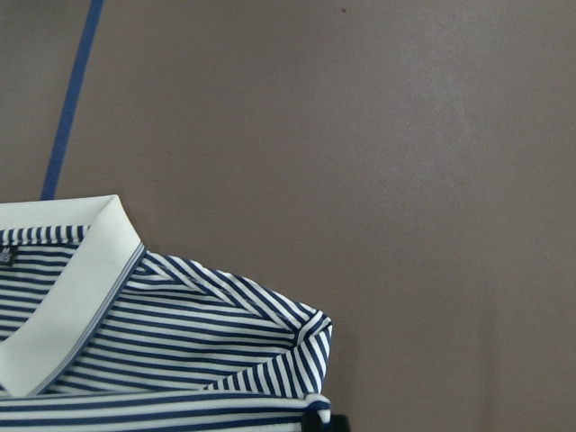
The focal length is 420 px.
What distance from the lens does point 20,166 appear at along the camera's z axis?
286 mm

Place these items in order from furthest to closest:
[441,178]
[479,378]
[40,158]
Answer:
[40,158] → [441,178] → [479,378]

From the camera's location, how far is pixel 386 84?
282 mm

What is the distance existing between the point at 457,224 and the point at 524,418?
115 mm

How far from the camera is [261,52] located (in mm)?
294

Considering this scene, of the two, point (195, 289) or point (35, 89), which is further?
point (35, 89)

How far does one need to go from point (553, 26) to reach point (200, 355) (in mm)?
317

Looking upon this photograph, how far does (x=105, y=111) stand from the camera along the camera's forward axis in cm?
29.1

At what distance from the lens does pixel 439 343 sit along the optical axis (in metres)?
0.24

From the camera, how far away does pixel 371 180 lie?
0.27 m

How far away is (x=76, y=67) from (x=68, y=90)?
19 mm

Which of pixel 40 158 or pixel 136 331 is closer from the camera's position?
pixel 136 331

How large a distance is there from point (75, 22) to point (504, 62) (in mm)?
308

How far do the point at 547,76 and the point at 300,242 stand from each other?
0.646ft

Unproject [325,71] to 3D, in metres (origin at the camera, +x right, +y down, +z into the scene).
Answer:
(0.025, -0.099, 0.287)

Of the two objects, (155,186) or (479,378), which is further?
(155,186)

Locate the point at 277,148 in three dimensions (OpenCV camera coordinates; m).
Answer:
(-0.008, -0.044, 0.277)

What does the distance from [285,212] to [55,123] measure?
0.577 feet

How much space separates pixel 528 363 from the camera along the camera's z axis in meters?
0.24

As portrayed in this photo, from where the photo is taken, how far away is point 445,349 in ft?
0.80

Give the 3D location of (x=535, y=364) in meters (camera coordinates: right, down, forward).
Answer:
(0.142, 0.086, 0.238)

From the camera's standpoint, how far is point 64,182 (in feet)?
0.93

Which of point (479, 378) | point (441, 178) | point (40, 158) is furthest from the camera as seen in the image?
point (40, 158)
